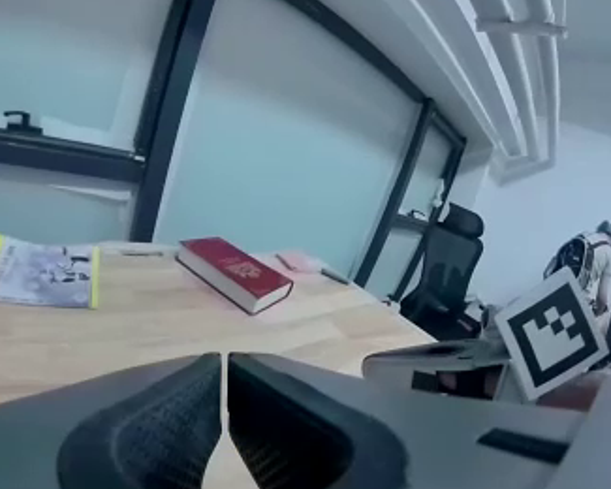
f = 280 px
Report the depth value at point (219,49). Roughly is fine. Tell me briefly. The image puts point (219,49) at a depth of 92 centimeters.
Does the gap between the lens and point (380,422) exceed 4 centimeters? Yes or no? Yes.
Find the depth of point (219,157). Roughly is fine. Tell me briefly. The camera depth at point (219,157) is 113 centimeters.
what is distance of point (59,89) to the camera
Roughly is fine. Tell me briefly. Along the camera's viewing axis, point (59,89) is 60 centimeters out.
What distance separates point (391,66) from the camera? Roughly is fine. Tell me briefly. In camera coordinates, point (391,66) has a depth of 159 centimeters.
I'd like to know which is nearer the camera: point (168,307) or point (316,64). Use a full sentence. Checking point (168,307) against point (316,64), the one with less depth is point (168,307).
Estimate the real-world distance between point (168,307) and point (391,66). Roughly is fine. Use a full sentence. The segment joining point (168,307) and point (391,66) has a length of 182 centimeters.
